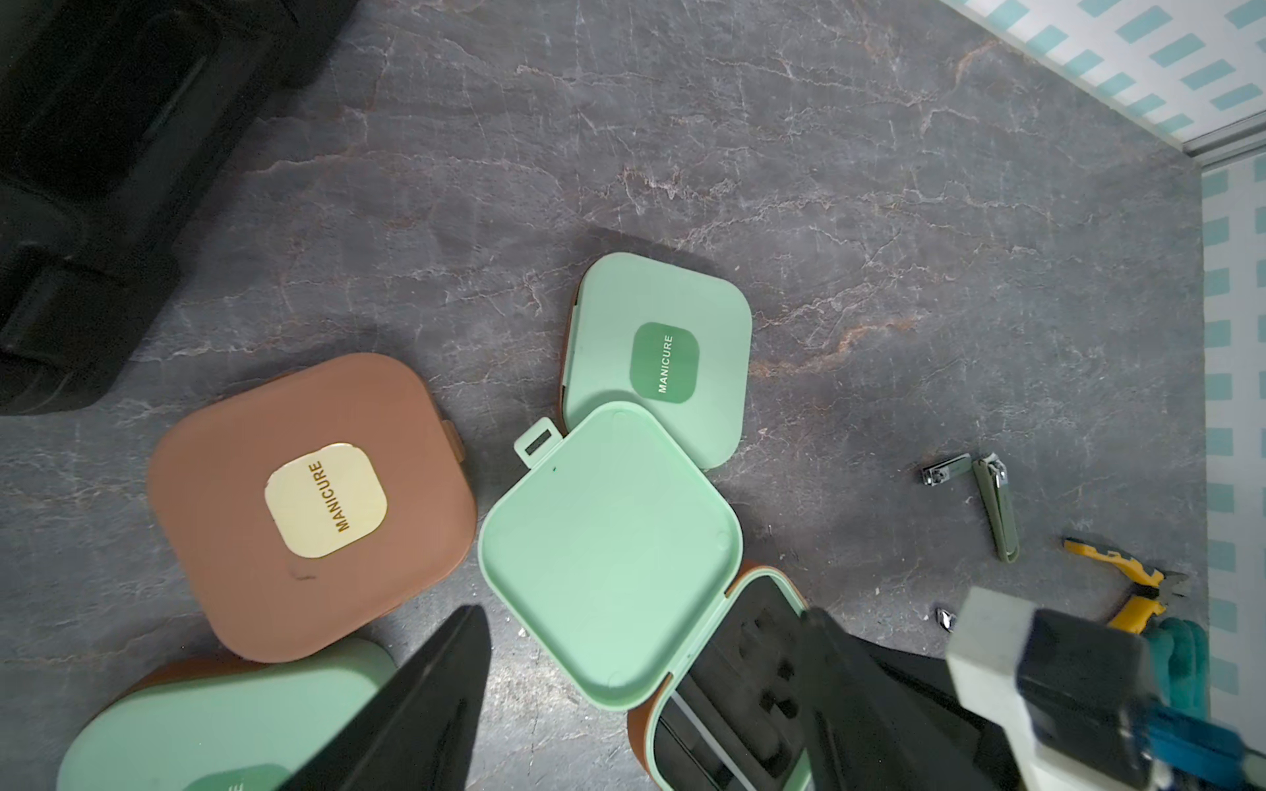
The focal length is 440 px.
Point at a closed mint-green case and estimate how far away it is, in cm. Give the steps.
Pixel: (658, 356)
Endpoints: (568, 334), (746, 383)
Size in the image = √((746 − 568)² + (383 − 334)²) = 185 px
Physical size ≈ 10.7 cm
Distance = focal length × physical size / size in the image = 440 × 10.7 / 185 = 25.4 cm
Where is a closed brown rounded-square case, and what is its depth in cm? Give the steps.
Pixel: (309, 508)
Endpoints: (261, 386), (376, 616)
Size in the image = √((376 − 261)² + (616 − 386)²) = 257 px
Physical size ≈ 10.4 cm
Distance = focal length × physical size / size in the image = 440 × 10.4 / 257 = 17.8 cm
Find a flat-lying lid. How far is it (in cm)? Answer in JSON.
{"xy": [610, 549], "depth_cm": 21.6}
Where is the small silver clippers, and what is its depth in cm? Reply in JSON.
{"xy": [945, 471], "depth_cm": 33.8}
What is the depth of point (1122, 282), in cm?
45.1
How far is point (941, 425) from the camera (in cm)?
35.2
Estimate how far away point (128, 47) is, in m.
0.17
